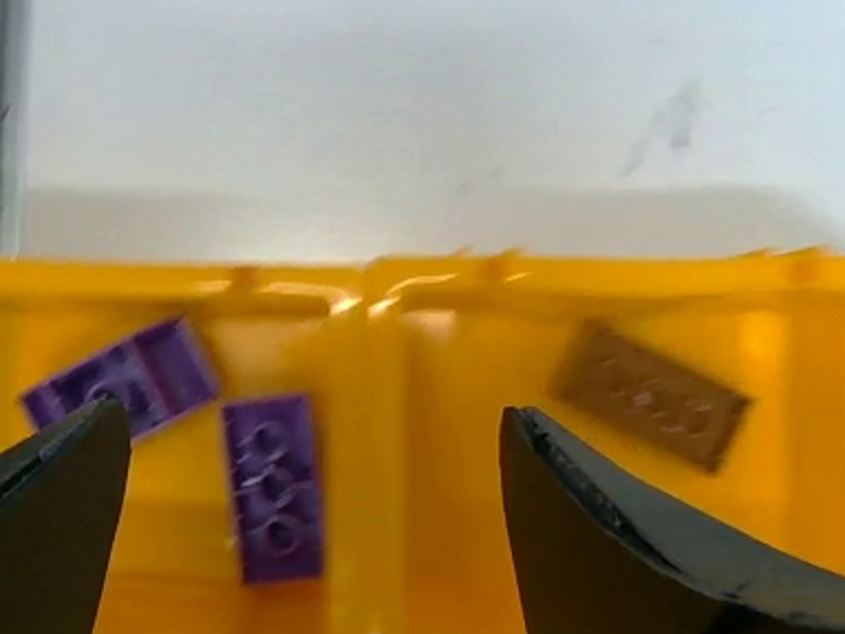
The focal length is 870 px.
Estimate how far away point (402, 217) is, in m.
0.32
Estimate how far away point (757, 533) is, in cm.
31.3
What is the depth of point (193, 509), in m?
0.32
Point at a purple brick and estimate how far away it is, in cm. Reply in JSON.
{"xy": [276, 491], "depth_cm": 29.0}
